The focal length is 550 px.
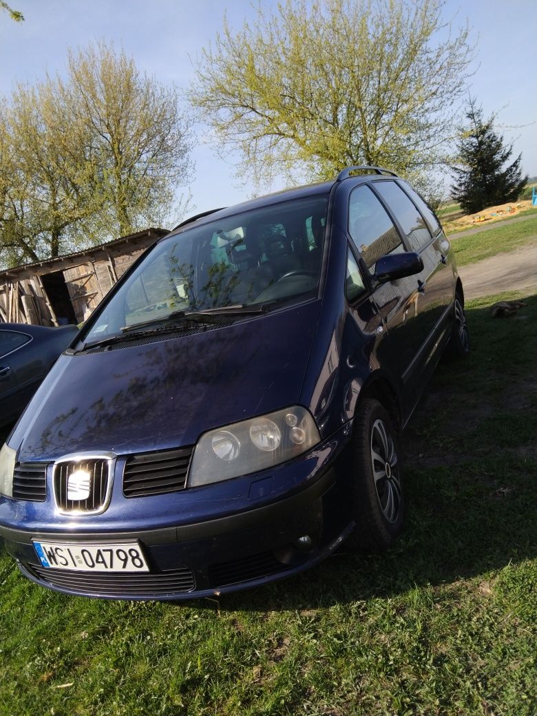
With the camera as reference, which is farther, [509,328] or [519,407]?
[509,328]

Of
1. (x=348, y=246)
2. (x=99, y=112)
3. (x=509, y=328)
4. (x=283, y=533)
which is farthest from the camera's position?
(x=99, y=112)

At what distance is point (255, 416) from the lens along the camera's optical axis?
206 cm

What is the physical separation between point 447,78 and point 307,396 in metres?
22.5

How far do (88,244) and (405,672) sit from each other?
97.8 feet

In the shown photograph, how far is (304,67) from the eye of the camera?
69.9 feet

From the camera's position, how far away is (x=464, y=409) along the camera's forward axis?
3979 mm

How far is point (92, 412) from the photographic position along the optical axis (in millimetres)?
2396

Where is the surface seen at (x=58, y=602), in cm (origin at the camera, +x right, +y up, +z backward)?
(-106, -124, -280)

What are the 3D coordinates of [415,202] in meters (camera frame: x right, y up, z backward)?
(1.25, 1.32, -4.69)

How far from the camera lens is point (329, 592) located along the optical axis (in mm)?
2342

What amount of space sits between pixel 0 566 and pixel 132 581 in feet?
5.55

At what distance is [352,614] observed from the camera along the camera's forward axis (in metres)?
2.19

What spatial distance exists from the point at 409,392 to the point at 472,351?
2485 mm

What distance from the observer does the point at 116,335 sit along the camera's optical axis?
300cm

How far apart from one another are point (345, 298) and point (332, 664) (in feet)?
4.98

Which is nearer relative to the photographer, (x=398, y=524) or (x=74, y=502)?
(x=74, y=502)

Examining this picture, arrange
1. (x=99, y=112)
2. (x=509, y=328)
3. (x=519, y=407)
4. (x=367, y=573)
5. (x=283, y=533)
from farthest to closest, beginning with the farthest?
(x=99, y=112) → (x=509, y=328) → (x=519, y=407) → (x=367, y=573) → (x=283, y=533)

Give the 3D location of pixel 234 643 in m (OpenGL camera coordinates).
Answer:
(-0.13, -1.12, -2.18)

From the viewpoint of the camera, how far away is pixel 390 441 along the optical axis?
268cm

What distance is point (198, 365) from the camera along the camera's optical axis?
2.38 metres

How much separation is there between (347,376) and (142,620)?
142cm

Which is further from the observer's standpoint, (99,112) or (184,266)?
(99,112)
